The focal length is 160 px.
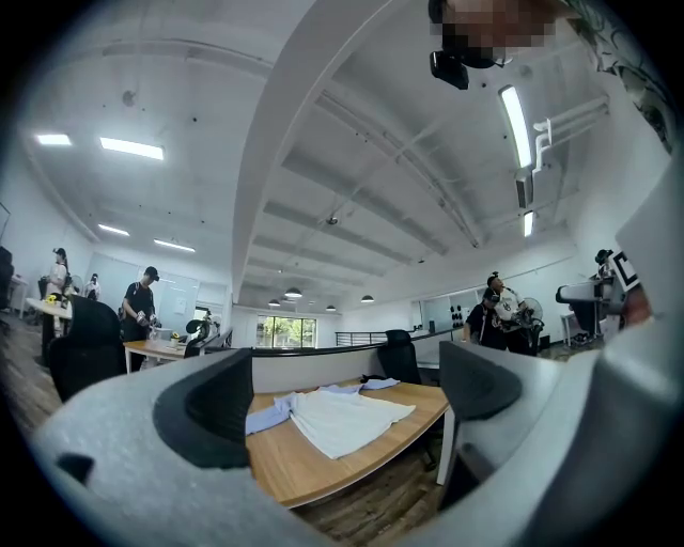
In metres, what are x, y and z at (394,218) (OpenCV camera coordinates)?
(1.130, -1.258, 3.718)

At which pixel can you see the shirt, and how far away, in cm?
(343, 419), 57.8 cm

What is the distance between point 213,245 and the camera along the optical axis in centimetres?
439.4

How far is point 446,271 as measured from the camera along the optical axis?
5404mm

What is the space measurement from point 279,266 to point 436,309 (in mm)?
6937

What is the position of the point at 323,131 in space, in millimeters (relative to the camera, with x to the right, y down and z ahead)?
(-347, -1960, 1859)

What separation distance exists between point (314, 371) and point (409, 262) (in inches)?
236.77

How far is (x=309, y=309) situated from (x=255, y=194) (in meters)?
6.750

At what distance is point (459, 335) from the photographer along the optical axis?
9.813 feet

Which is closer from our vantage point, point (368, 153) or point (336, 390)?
point (336, 390)

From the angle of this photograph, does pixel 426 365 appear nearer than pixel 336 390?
No

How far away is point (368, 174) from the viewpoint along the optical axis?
102.62 inches

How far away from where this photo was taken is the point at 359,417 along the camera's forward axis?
59.7 centimetres

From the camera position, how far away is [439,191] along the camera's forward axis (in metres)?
2.457

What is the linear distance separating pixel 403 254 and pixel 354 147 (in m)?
4.548

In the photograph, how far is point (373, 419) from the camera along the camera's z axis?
0.569m

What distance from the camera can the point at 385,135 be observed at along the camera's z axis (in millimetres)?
1694
